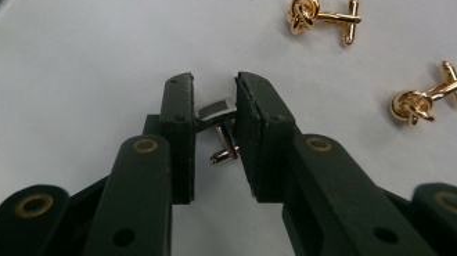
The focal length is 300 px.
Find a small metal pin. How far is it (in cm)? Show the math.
Pixel: (305, 13)
Edges: (287, 15), (360, 21)
Span in the image = sqrt((360 - 287)**2 + (21 - 15)**2) = 73 px
Physical span ~ 2.5 cm
Depth = focal length * physical span / span in the image = 300 * 2.5 / 73 = 10.3 cm
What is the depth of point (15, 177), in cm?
11.4
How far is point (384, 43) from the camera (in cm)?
10.7
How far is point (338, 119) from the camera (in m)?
0.106
